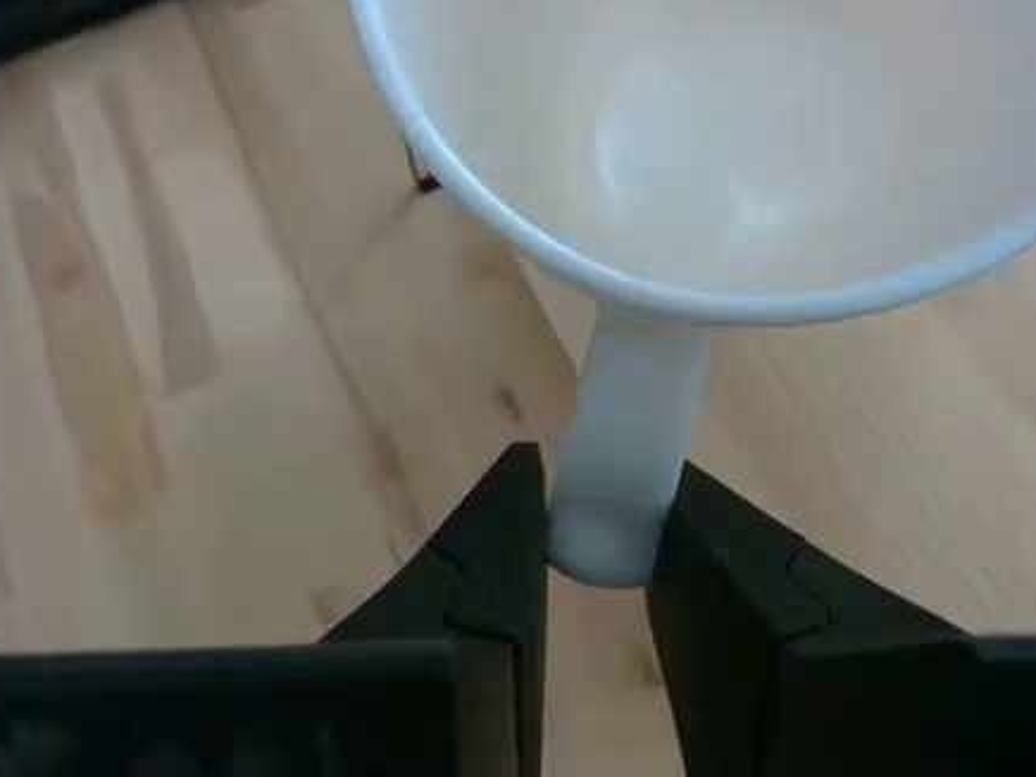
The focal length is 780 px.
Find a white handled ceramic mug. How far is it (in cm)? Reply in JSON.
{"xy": [896, 41], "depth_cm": 11.8}
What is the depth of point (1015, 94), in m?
0.102
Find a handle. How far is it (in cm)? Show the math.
Location: (646, 356)
Endpoints: (570, 436), (681, 464)
Size in the image = √((681 - 570)² + (464 - 436)²) = 114 px
Physical size ≈ 1.3 cm
Distance from the camera = focal length × physical size / size in the image = 780 × 1.3 / 114 = 8.9 cm
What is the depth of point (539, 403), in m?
0.404
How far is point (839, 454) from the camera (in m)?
0.238
